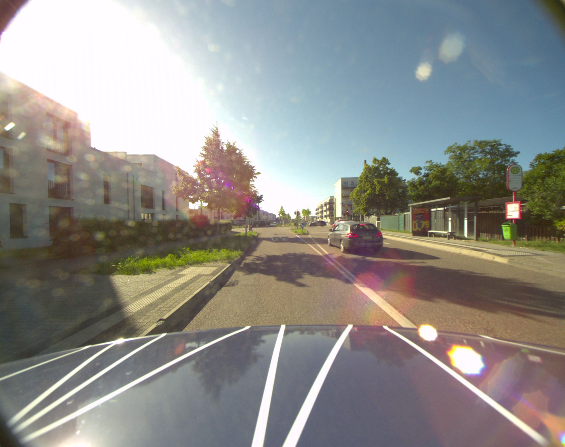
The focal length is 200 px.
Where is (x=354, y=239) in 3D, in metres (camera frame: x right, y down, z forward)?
(3.04, 0.61, 8.48)

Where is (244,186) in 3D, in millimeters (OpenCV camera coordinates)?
(-2243, -2199, 11286)

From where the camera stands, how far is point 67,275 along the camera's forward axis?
576cm

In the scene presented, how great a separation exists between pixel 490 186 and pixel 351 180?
42.0 meters

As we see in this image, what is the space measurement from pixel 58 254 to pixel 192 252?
18.2 feet

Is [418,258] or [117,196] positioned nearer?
[418,258]

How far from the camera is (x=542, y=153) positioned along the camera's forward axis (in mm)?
28548

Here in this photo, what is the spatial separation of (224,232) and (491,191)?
3702 cm

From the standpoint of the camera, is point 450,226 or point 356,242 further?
point 450,226

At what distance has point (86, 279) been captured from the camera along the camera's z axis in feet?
17.8

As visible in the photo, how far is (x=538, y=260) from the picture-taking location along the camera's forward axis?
259 inches

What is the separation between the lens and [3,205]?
1008cm

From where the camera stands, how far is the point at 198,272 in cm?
631

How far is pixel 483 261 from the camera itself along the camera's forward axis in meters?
7.26

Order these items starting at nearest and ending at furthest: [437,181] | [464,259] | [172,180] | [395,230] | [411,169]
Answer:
[464,259]
[395,230]
[172,180]
[437,181]
[411,169]

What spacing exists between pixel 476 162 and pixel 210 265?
40.1 meters

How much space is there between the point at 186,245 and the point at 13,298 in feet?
29.8

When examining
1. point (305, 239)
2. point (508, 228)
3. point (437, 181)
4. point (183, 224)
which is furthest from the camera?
point (437, 181)

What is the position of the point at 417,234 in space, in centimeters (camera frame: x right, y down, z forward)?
(978, 66, 1451)

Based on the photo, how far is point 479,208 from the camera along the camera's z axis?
34.7 feet

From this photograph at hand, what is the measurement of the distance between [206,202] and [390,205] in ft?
91.9

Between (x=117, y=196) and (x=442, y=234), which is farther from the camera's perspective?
(x=117, y=196)

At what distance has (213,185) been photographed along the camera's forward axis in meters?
10.9
